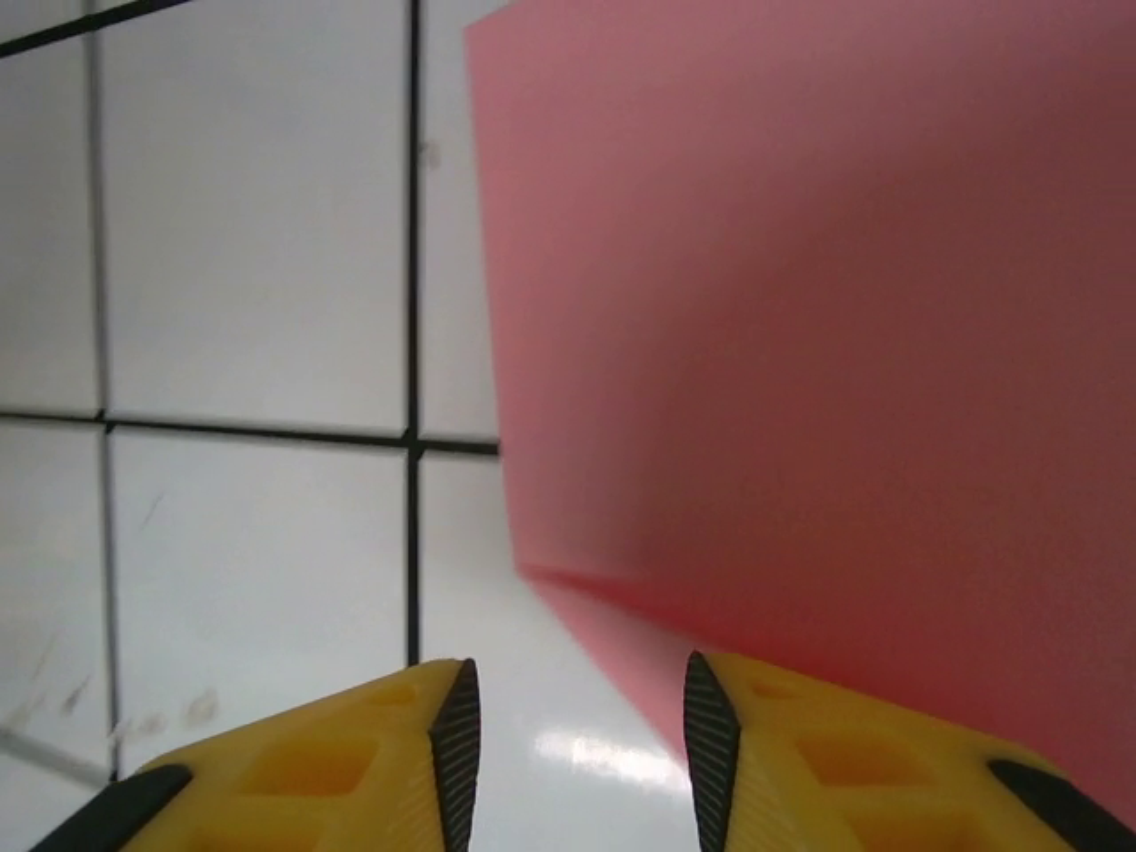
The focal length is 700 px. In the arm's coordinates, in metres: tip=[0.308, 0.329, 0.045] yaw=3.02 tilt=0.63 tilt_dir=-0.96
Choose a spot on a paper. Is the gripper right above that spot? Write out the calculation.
Paper: at (817, 355)
Where the gripper would land: (660, 629)
Gap right in the picture ≈ 0.027 m
Gap up in the picture ≈ 0.046 m
Picture right, in the arm's axes = (cos(yaw), sin(yaw)) = (cos(3.02), sin(3.02)) = (-0.993, 0.121)
Picture up, in the arm's axes = (-sin(yaw), cos(yaw)) = (-0.121, -0.993)
Move = gap right × picture right + gap up × picture up = 0.027 × (-0.993, 0.121) + 0.046 × (-0.121, -0.993) = (-0.032, -0.042) m
Target = tip + move = (0.308, 0.329) + (-0.032, -0.042) = (0.276, 0.287) m
Distance to move = √((-0.032)² + (-0.042)²) = 0.053 m
Lined up (within 0.02 m)? 0.053 ≥ 0.02, so no
